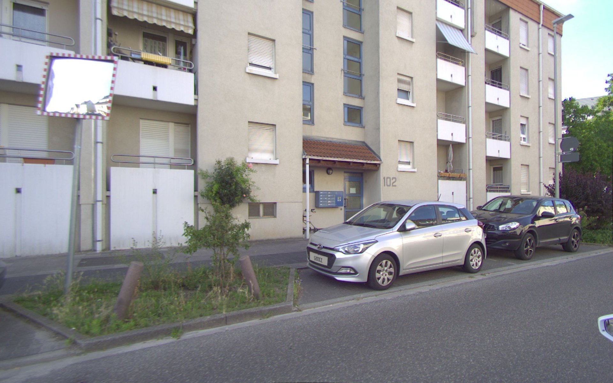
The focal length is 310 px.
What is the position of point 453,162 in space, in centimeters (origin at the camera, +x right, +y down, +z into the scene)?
(749, -154, 1632)

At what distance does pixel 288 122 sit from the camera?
10.8 metres

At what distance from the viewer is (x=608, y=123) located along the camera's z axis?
27.5 meters

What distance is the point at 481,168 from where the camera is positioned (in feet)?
54.2

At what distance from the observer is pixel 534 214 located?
27.1 feet

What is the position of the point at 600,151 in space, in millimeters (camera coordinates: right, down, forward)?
(25230, -3526, 27160)

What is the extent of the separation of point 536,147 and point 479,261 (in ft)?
54.6

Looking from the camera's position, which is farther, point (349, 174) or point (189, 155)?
point (349, 174)

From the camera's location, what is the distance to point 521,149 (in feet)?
61.3

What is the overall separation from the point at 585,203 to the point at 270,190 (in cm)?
1205

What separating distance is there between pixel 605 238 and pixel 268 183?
38.7ft

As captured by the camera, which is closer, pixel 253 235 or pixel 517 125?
pixel 253 235

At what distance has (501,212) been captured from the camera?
8468 mm

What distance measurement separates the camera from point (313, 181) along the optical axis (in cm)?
1243

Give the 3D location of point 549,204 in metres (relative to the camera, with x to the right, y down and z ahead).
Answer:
(6.88, 0.29, 8.98)

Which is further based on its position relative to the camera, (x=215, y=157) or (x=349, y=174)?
(x=349, y=174)

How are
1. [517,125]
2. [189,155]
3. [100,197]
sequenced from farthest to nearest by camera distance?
[517,125] > [189,155] > [100,197]

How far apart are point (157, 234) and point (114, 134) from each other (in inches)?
126

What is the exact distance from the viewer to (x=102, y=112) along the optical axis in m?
4.49

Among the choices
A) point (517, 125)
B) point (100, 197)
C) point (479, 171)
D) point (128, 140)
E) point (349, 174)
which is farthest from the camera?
point (517, 125)

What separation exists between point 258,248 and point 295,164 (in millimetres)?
3482

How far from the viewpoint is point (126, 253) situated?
7837mm

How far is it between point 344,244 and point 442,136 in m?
11.8
